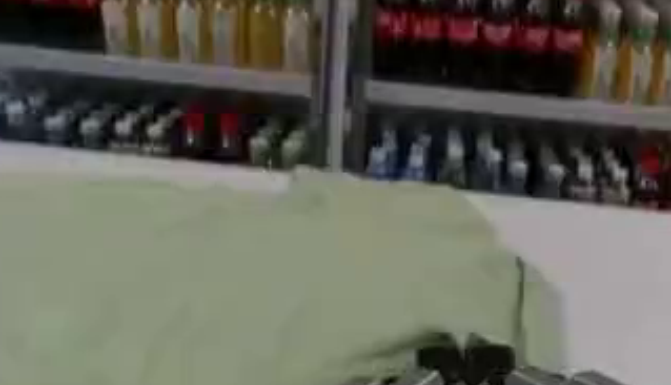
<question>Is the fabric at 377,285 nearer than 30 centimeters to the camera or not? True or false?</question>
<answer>false</answer>
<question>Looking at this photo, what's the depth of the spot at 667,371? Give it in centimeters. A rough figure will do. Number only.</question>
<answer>45</answer>
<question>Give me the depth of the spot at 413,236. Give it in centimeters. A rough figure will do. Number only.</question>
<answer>63</answer>
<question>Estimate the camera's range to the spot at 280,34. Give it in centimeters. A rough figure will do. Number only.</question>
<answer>146</answer>
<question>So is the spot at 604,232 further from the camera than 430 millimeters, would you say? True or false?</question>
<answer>true</answer>
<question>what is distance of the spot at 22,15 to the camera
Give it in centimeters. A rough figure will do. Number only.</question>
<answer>154</answer>
